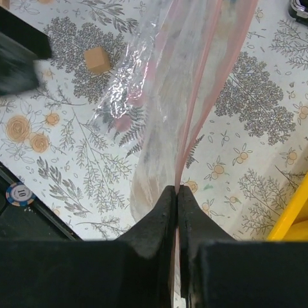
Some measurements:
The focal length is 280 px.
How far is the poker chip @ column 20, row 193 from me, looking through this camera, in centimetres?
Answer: Roughly 40.1 centimetres from the viewpoint.
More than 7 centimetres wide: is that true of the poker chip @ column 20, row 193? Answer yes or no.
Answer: no
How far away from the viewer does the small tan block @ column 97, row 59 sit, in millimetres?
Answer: The small tan block @ column 97, row 59 sits about 365 millimetres away.
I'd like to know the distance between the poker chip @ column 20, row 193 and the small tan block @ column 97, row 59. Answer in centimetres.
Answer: I get 22.2 centimetres.
